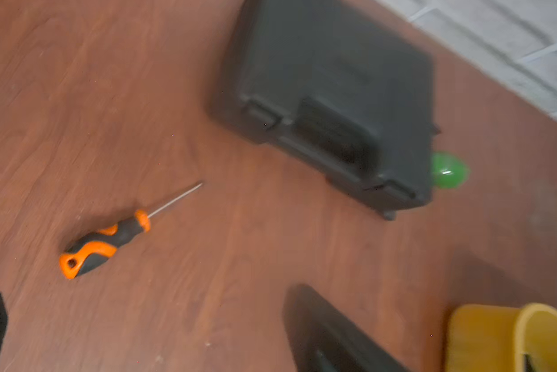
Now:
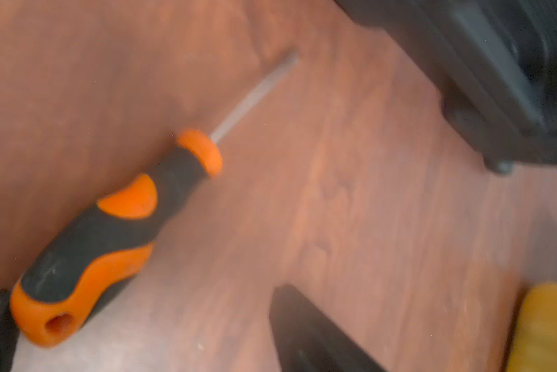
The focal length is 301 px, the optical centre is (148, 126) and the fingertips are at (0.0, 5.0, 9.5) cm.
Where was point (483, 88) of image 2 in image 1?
[322, 168]
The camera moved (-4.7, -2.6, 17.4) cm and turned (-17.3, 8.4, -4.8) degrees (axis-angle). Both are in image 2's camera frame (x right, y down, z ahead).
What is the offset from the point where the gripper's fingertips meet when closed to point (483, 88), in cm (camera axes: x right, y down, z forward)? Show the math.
Same point in image 1: (322, 168)
Lens distortion: small
Without the rotation = (322, 168) rotated by (17.3, -8.4, 4.8) degrees = (267, 88)
Shift in x = 267 − 483 = -216 px
Pixels from centre = 267 − 148 = 119 px
Depth = (focal length × move right − pixels from centre × move ahead) ÷ shift = (301 × (-4.7) − 119 × 17.4) ÷ (-216) = (-1414.7 − 2070.6) ÷ (-216) = -3485.3 ÷ (-216) = 16.1 cm
Right of the camera ≈ 18.0 cm
Down from the camera ≈ -1.9 cm
From the fingertips = (right, down, depth) − fingertips = (18.0, -1.9, 16.1) − (0.0, 5.0, 9.5) = (18.0, -6.9, 6.6) cm
Between the fingers? no
